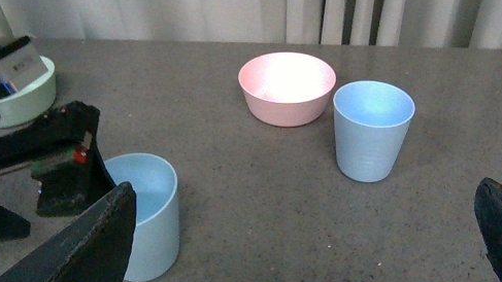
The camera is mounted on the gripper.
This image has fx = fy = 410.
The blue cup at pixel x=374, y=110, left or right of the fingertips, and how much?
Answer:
right: 102 mm
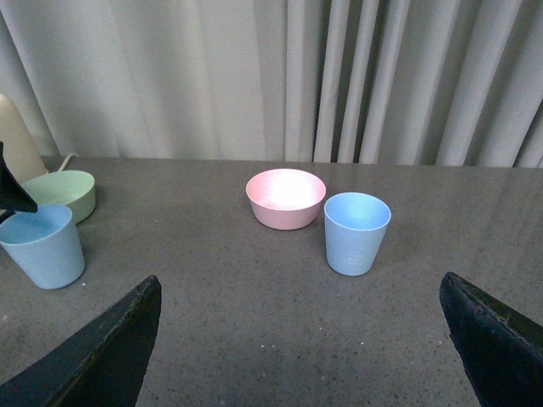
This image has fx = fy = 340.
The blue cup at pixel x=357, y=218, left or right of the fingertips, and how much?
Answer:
right: 101 mm
